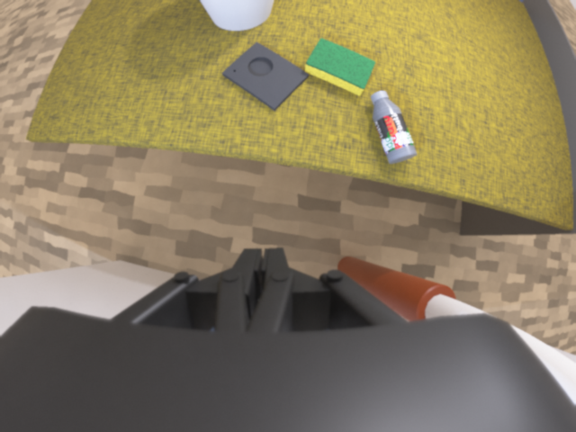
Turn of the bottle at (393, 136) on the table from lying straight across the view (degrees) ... 74°
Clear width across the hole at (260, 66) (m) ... 0.05 m
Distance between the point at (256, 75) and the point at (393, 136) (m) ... 0.26 m
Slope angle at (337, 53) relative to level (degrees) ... 0°
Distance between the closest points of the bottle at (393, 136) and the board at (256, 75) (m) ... 0.12 m
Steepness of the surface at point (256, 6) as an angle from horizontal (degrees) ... 79°
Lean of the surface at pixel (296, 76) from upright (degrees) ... 90°
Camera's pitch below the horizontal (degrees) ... 86°
